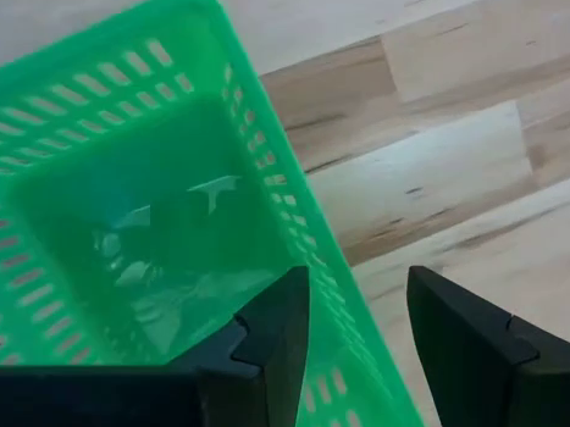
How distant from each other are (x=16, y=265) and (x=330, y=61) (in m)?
0.14

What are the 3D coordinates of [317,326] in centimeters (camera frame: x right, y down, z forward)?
(1.4, 4.8, 16.8)

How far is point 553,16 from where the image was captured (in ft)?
0.52

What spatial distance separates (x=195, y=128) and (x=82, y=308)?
0.271 feet

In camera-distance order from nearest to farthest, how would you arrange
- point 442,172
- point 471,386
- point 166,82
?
point 471,386, point 166,82, point 442,172

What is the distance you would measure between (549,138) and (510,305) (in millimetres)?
78

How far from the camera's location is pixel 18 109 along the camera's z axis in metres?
0.12

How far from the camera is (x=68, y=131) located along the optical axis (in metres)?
0.15

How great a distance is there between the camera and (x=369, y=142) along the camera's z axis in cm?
16.0

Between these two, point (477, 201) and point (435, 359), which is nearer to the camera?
point (435, 359)

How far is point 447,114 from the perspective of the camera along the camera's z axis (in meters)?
0.16

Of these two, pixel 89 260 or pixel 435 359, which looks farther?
pixel 89 260

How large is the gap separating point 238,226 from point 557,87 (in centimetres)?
15.0

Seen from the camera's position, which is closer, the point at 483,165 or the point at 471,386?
the point at 471,386

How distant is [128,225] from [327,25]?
4.32 inches

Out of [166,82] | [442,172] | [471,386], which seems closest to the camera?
[471,386]

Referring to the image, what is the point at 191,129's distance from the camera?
0.512 ft

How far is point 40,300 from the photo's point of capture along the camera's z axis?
154 millimetres

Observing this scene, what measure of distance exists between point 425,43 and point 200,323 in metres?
0.15

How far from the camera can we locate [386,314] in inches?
6.67

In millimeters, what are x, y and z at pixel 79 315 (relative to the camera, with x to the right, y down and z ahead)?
(-79, 40, 161)

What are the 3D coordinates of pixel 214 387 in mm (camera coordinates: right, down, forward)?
(-6, 16, 37)

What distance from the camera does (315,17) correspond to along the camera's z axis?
153 mm
